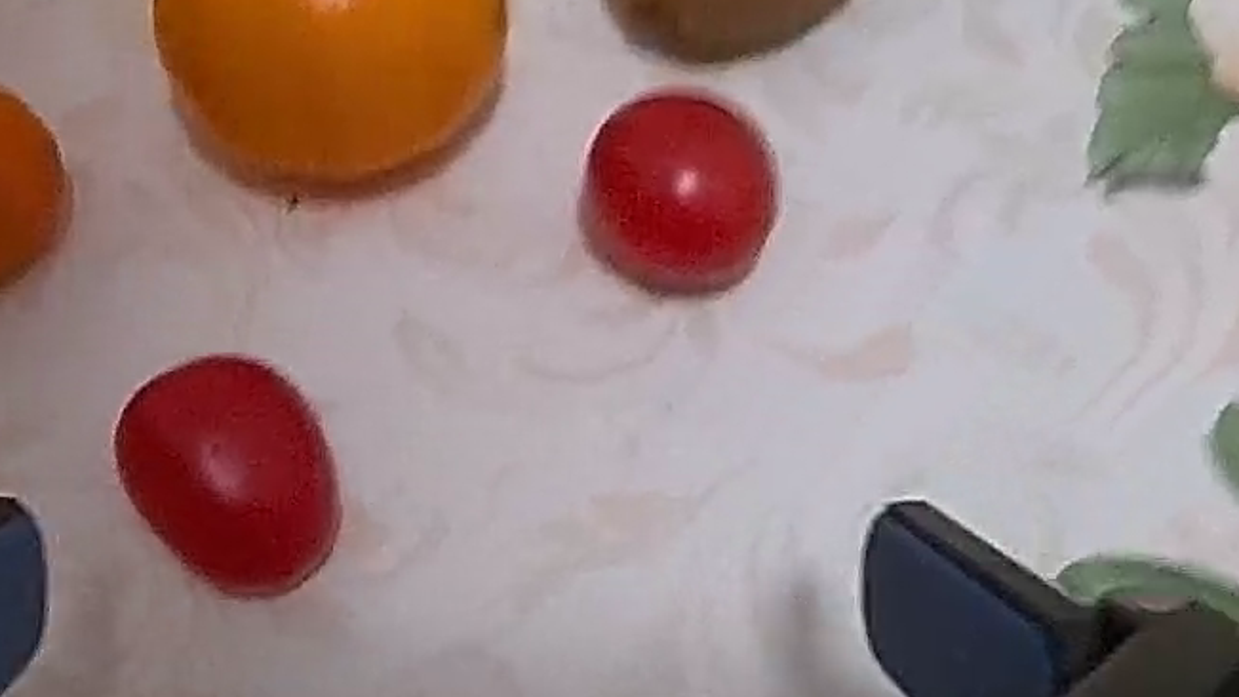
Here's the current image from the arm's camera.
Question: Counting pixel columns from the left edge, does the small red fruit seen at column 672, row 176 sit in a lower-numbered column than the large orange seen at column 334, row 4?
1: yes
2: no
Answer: 2

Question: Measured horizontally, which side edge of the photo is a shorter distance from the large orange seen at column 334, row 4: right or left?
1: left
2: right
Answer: 1

